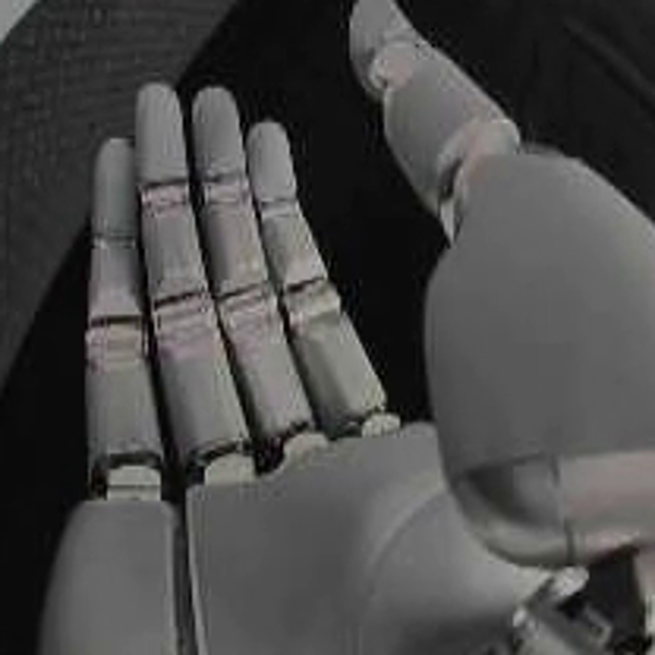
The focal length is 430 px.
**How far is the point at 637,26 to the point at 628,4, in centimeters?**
About 6.7 cm.

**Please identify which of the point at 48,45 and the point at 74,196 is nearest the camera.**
The point at 48,45.

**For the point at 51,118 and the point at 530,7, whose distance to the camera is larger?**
The point at 530,7.

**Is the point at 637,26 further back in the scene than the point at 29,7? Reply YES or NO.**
YES.

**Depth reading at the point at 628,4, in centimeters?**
About 85.9 cm.

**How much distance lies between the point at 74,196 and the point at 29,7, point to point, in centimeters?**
About 11.2 cm.

